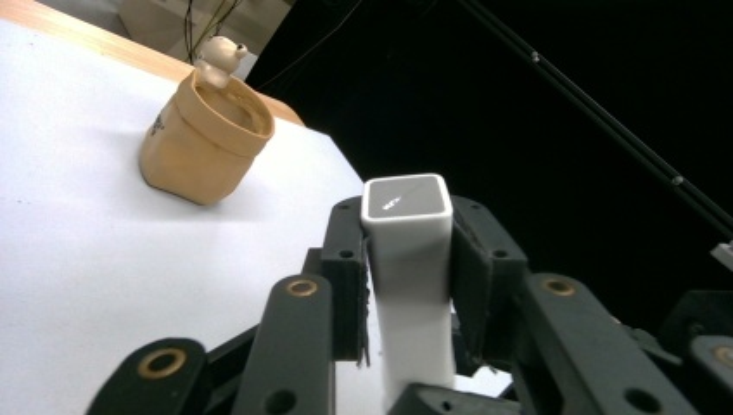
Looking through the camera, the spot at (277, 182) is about 388 mm away.
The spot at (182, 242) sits 244 mm from the camera.
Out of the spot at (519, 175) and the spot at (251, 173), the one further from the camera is the spot at (519, 175).
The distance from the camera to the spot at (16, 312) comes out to 156 mm.
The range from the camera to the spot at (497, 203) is 1114 mm.
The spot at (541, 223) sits 1039 mm from the camera.
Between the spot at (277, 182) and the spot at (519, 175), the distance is 870 mm.
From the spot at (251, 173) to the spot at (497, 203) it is 902 mm.
